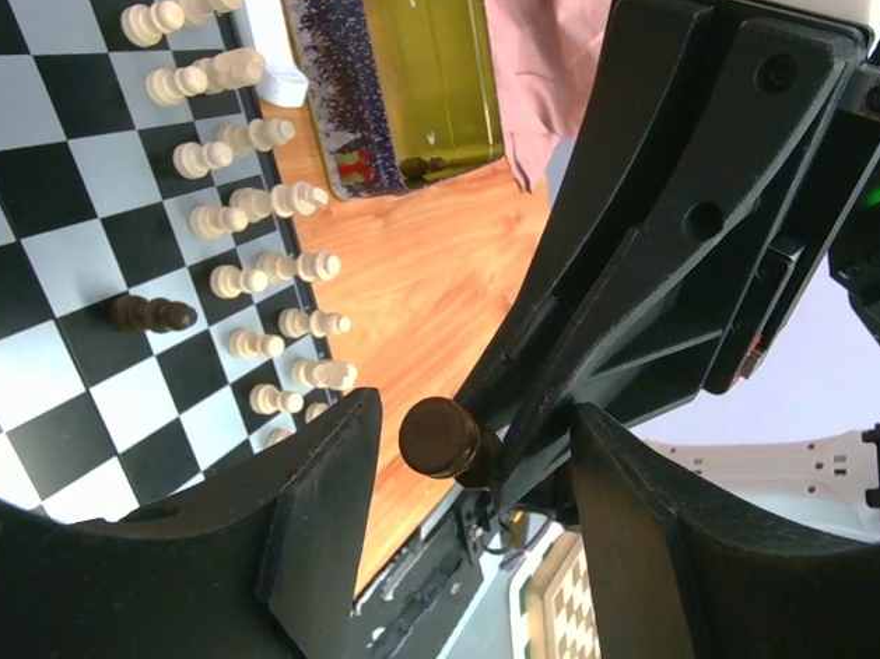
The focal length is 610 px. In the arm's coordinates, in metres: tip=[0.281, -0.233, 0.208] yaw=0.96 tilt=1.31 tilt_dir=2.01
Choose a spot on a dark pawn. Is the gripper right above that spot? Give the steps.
Dark pawn: pixel (140, 315)
Spot straight below the gripper: (472, 404)
Gap right in the picture ≈ 0.017 m (measured in the arm's xy plane; from this camera angle, the point appears left of the landing spot)
Gap up in the picture ≈ 0.034 m
Picture right, in the arm's axes = (cos(yaw), sin(yaw)) = (cos(0.96), sin(0.96)) = (0.574, 0.819)
Picture up, in the arm's axes = (-sin(yaw), cos(yaw)) = (-0.819, 0.574)
Move = gap right * picture right + gap up * picture up = 0.017 * (0.574, 0.819) + 0.034 * (-0.819, 0.574) = (-0.018, 0.033) m
Target = tip + move = (0.281, -0.233) + (-0.018, 0.033) = (0.263, -0.200) m
Distance to move = sqrt((-0.018)^2 + 0.033^2) = 0.038 m
Lined up (within 0.02 m)? 0.038 >= 0.02, so no
